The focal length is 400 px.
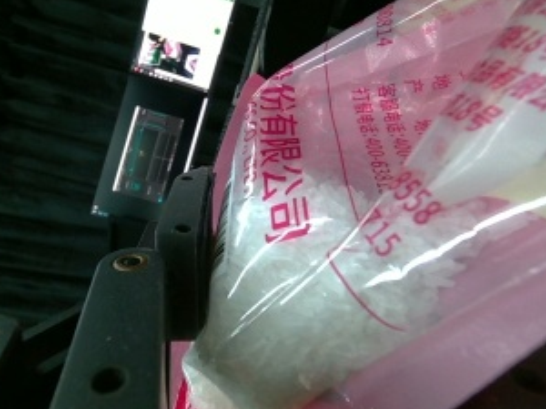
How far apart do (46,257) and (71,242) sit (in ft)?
0.551

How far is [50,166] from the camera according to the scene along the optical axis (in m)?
2.018

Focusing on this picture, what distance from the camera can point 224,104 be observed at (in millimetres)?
1754

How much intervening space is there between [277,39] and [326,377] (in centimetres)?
106.2

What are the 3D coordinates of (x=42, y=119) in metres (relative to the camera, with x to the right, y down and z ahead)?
(-1.219, -0.454, 1.993)

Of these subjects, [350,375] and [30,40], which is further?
[30,40]

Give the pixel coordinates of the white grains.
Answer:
(312, 286)

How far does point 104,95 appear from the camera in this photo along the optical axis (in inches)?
78.78

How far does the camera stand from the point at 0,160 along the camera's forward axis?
2.008 metres

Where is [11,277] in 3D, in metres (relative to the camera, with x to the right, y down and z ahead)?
(-1.448, 0.404, 2.072)

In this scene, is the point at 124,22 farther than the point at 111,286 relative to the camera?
Yes

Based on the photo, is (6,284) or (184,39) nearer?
(184,39)

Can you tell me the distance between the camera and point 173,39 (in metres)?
1.773

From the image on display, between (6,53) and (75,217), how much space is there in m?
0.932

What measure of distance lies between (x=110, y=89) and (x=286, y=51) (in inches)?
52.09

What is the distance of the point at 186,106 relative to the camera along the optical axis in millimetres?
1701

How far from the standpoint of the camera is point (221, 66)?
1746mm

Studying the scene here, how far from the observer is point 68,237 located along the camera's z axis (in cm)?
206.9
